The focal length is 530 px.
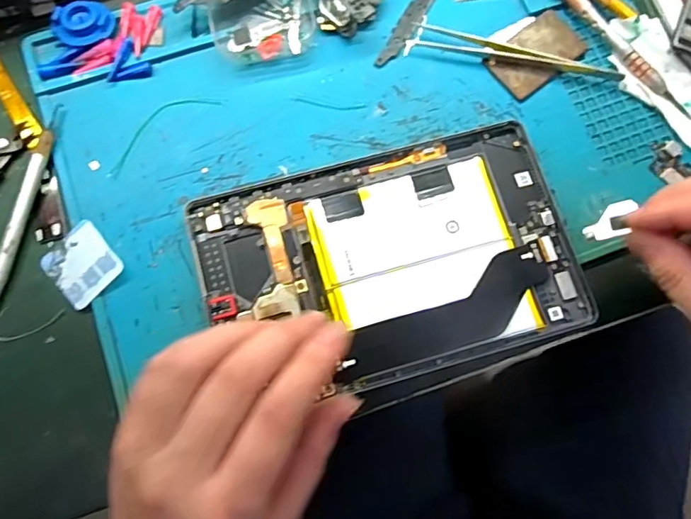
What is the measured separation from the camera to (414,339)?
29.0 centimetres

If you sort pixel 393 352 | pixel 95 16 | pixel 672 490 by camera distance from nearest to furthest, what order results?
1. pixel 393 352
2. pixel 95 16
3. pixel 672 490

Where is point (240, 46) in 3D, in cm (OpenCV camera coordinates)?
(-6.4, -12.9, 32.1)

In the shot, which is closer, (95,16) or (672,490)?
(95,16)

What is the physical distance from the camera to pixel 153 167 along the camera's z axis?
1.027 ft

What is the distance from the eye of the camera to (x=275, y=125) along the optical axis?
321 millimetres

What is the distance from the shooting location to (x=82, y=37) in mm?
320

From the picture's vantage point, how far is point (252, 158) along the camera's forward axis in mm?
315

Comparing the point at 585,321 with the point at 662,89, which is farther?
the point at 662,89

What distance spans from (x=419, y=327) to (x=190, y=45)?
0.725 feet

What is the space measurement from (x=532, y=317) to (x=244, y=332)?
16.0cm

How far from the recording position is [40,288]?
294mm

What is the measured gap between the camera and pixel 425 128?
1.063ft

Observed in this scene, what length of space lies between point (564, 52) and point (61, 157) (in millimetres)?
313

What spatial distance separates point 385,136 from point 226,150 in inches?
3.77

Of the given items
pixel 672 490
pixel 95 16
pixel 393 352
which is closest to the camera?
pixel 393 352

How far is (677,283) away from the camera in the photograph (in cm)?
25.4

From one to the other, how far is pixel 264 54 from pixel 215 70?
1.24 inches

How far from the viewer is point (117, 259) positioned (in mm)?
293

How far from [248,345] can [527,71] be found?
24.4cm

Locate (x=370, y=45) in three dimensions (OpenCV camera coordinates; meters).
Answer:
(0.016, -0.135, 0.333)

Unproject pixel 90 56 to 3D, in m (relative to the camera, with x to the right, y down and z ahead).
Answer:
(-0.154, -0.123, 0.320)
